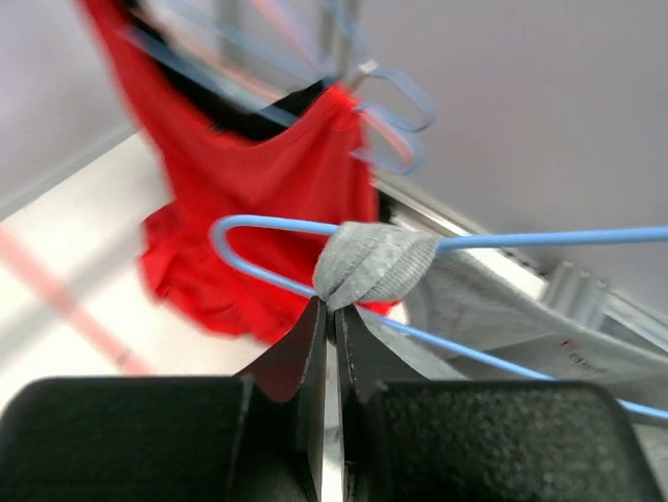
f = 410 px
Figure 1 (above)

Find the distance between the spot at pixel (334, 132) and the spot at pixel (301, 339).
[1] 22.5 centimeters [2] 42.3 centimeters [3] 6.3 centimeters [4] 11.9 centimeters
1
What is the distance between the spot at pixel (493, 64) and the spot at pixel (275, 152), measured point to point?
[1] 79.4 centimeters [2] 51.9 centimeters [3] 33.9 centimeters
3
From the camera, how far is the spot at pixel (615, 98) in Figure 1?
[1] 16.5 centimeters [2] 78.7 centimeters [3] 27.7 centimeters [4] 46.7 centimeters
4
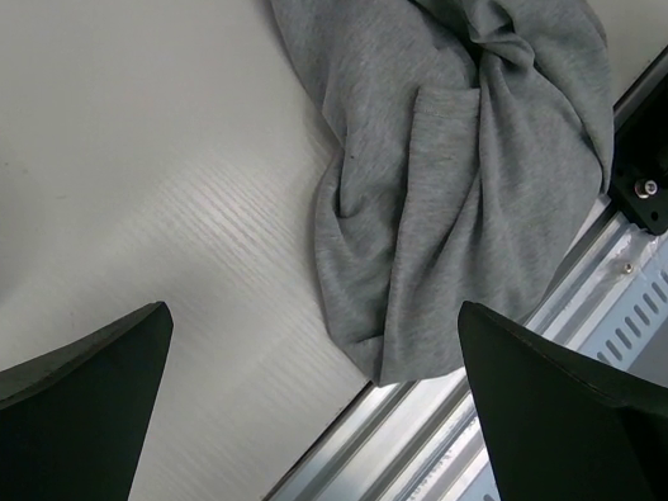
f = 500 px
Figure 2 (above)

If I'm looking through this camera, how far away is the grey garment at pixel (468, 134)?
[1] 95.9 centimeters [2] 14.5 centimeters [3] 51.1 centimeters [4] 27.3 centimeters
4
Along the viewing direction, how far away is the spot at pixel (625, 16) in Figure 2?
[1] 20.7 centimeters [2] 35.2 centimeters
2
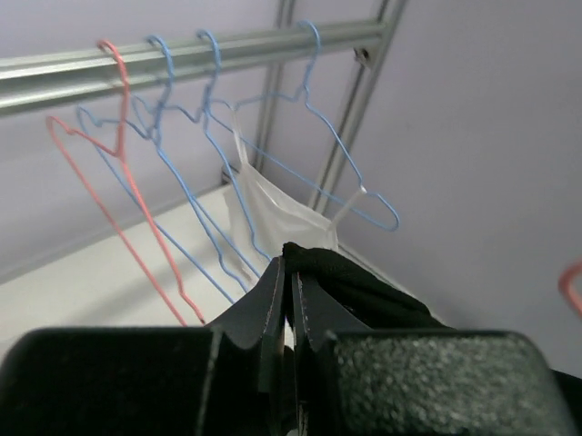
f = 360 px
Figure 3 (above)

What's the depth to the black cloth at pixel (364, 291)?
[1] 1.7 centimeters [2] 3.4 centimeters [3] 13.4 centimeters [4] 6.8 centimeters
3
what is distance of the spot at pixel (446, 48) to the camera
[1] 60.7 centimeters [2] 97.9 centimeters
1
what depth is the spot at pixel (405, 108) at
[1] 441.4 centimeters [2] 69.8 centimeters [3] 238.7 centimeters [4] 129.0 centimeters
2
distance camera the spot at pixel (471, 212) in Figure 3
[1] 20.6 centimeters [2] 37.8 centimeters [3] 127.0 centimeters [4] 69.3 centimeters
4
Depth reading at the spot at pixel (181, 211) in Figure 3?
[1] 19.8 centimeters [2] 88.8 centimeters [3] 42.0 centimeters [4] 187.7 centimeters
2
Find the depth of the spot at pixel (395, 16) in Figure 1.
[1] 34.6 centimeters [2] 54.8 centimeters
2
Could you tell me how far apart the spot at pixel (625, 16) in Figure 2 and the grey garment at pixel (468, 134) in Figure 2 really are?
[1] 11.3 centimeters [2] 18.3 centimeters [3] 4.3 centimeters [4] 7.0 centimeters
2
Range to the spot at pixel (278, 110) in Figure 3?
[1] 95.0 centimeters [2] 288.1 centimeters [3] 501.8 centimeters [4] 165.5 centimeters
1
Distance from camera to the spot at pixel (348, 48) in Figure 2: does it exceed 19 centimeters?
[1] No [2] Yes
2
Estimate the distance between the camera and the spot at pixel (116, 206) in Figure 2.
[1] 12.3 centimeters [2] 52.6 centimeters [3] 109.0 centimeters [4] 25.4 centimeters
4
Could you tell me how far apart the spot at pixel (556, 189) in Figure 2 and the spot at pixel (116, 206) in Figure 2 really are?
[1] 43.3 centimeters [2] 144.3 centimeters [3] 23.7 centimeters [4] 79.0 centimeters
3
